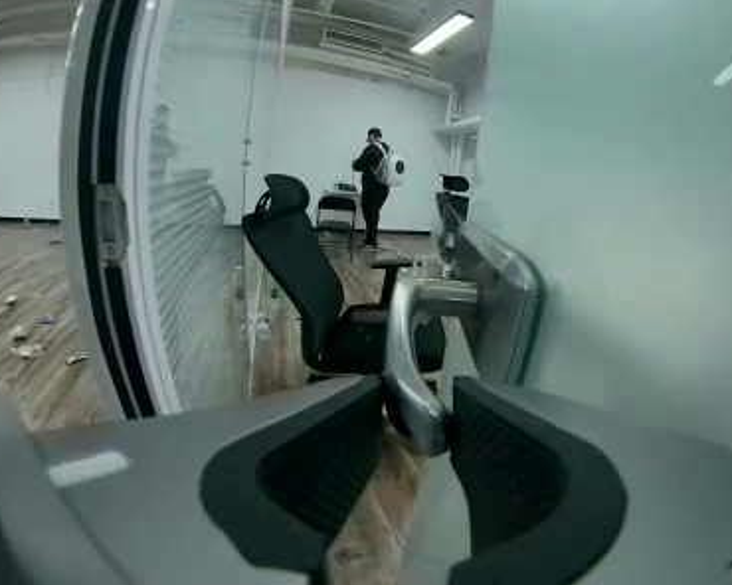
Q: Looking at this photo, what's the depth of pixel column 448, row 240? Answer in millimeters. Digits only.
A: 2625
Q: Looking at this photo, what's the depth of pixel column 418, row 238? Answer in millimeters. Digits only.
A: 4537
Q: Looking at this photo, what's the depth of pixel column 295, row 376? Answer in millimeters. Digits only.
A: 1660
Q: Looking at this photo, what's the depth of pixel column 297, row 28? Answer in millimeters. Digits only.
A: 3110
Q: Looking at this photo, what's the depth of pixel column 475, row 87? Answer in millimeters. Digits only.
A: 3678
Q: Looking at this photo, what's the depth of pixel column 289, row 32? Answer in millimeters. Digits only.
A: 3110
